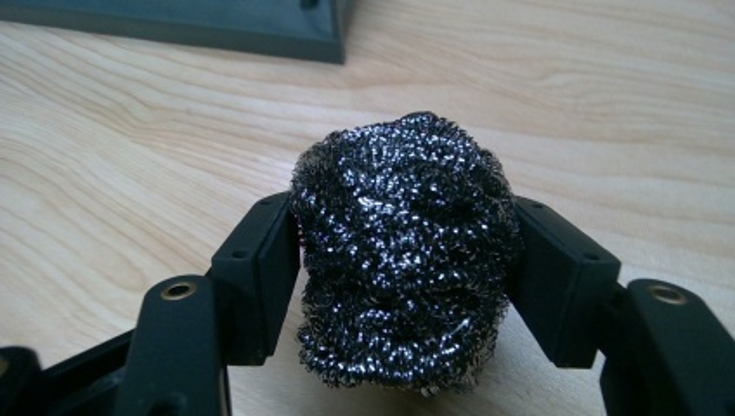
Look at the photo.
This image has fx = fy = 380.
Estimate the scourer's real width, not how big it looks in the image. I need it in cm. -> 4.5 centimeters
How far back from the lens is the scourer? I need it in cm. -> 6.9 centimeters
